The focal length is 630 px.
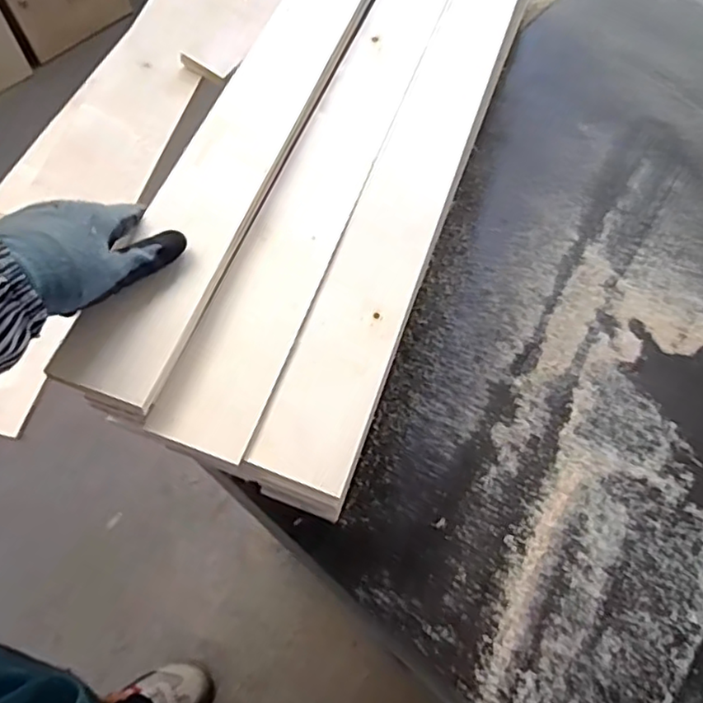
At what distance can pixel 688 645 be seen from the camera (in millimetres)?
544

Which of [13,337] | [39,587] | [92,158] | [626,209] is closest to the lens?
[13,337]

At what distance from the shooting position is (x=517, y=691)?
514 millimetres

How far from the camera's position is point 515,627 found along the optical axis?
0.531 metres

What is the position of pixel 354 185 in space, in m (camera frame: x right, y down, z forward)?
(0.003, -0.143, 0.529)

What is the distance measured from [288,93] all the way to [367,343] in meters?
0.235

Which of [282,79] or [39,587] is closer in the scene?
[282,79]

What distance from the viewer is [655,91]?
823mm

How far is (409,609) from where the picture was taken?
1.717 ft

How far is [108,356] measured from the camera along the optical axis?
0.417 m

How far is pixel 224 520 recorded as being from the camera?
3.947ft

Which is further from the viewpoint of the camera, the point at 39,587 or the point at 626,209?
the point at 39,587

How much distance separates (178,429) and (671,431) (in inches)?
18.49

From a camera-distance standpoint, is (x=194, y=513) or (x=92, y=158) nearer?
(x=92, y=158)

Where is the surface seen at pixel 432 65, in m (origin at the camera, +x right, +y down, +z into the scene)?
(0.078, -0.278, 0.594)

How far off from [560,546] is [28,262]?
47.5 cm

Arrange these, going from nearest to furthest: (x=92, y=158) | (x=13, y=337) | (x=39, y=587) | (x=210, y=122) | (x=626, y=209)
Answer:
(x=13, y=337) → (x=210, y=122) → (x=92, y=158) → (x=626, y=209) → (x=39, y=587)

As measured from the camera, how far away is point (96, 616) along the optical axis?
112.8cm

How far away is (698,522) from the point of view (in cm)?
58.9

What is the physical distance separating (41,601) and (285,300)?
93.3 cm

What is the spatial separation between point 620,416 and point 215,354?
0.402 meters

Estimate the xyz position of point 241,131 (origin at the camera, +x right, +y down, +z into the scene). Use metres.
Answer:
(-0.091, -0.182, 0.505)

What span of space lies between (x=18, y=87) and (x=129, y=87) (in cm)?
92.0
